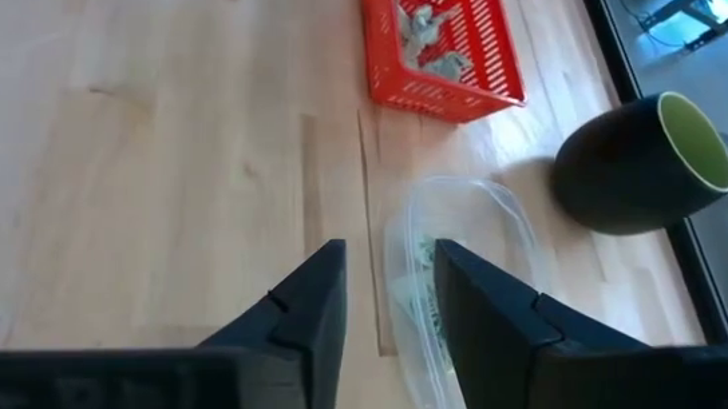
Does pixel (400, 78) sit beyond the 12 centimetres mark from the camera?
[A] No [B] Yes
B

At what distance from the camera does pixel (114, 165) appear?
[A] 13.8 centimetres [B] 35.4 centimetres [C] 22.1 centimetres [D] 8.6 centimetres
C

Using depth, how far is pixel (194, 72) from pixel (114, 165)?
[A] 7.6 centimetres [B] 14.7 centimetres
A

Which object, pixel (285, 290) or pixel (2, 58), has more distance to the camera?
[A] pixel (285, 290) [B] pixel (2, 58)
B

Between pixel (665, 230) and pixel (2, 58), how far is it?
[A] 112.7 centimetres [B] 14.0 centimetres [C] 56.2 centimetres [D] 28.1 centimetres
C

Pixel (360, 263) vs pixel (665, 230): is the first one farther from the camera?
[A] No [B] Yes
A

